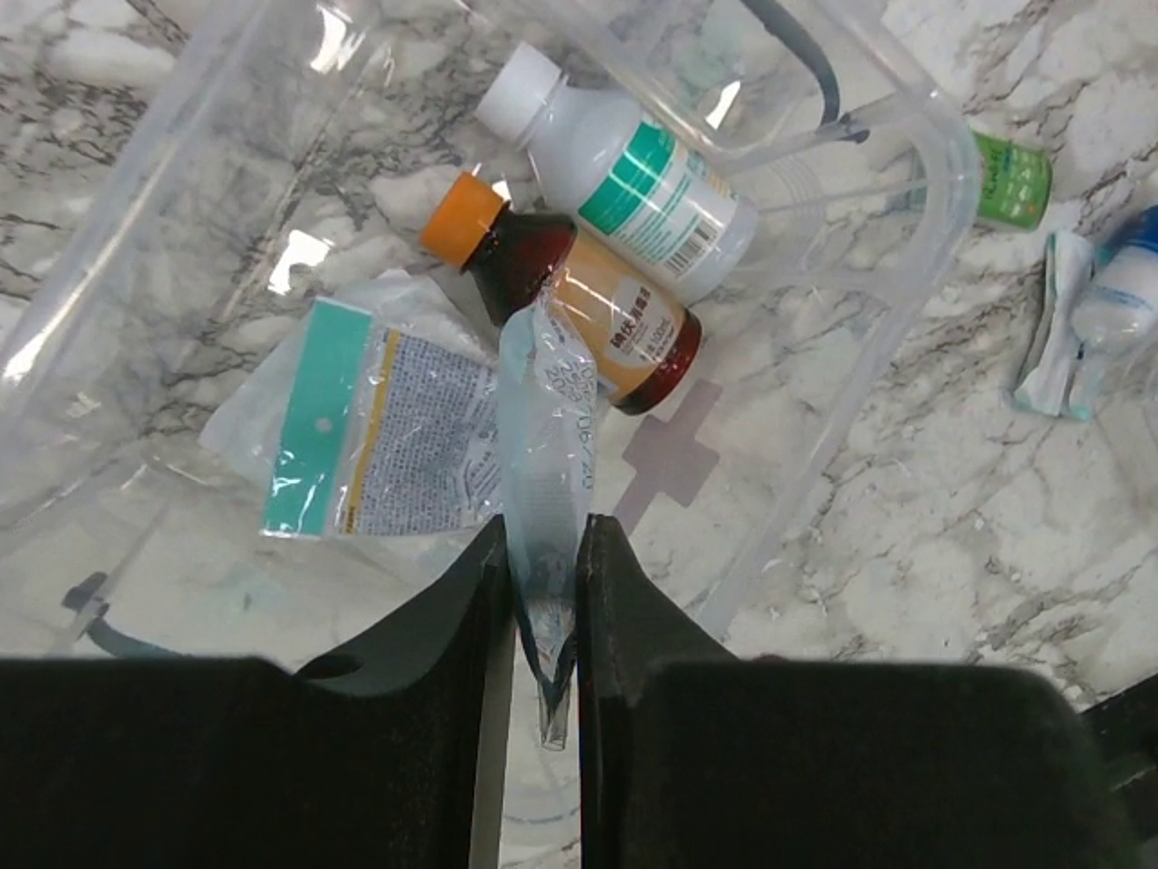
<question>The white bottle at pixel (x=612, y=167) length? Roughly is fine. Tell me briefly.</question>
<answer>Around 10 centimeters long.</answer>
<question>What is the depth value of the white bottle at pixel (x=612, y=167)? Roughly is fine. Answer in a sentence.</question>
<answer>That's 23 centimeters.</answer>
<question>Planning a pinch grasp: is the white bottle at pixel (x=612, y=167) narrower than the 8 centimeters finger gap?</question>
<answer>Yes</answer>
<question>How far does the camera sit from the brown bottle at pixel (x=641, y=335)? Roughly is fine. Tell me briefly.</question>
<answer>Maybe 24 centimeters.</answer>
